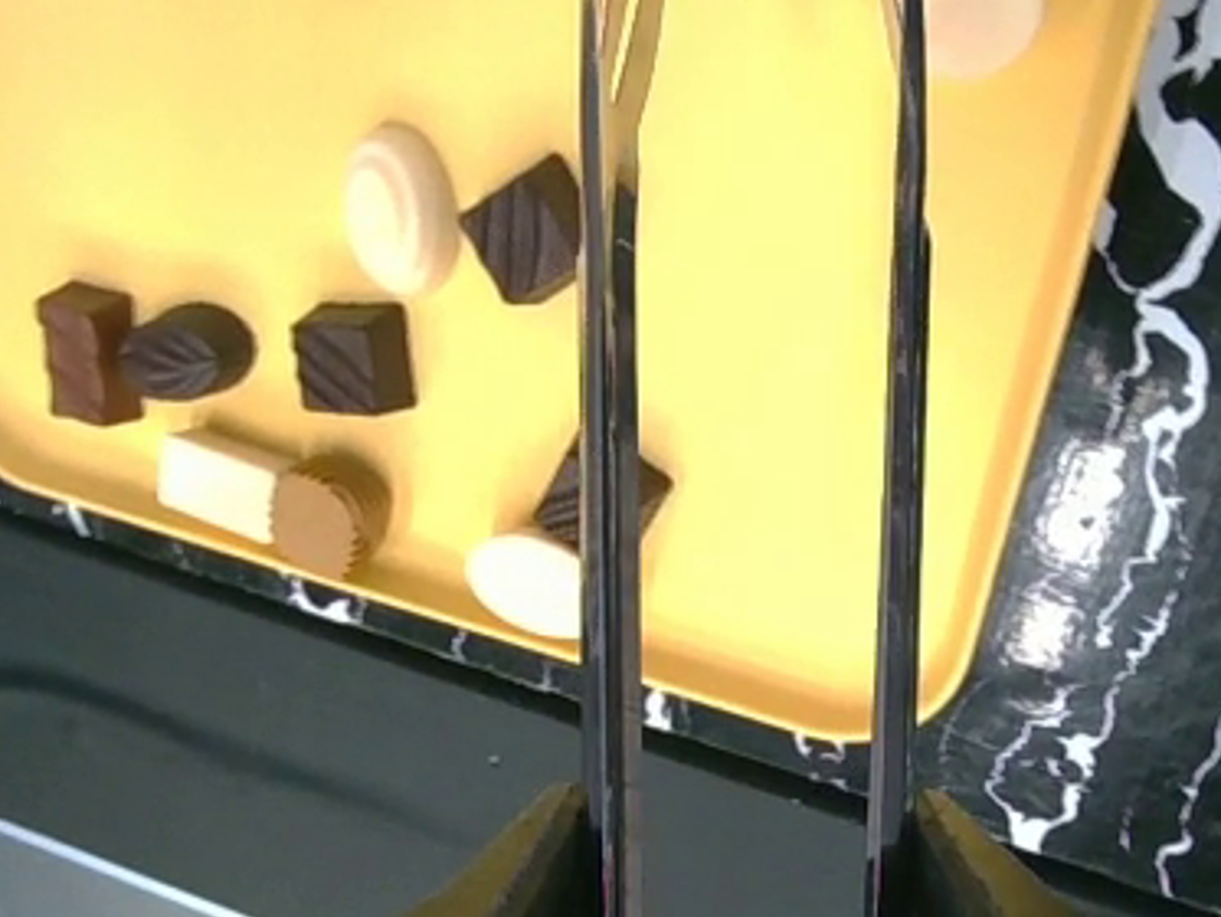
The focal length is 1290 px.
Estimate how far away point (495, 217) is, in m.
0.292
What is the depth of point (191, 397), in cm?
34.0
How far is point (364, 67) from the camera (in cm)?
29.8
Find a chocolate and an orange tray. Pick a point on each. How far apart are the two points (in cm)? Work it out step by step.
Chocolate: pixel (525, 227), depth ≈ 29.0 cm
Orange tray: pixel (139, 47), depth ≈ 31.3 cm
Difference in the image plane ≈ 11.3 cm
Depth difference = 31.3 - 29.0 = 2.3 cm
Distance = sqrt(difference in the image plane^2 + depth difference^2) = sqrt(11.3^2 + 2.3^2) = 11.5 cm
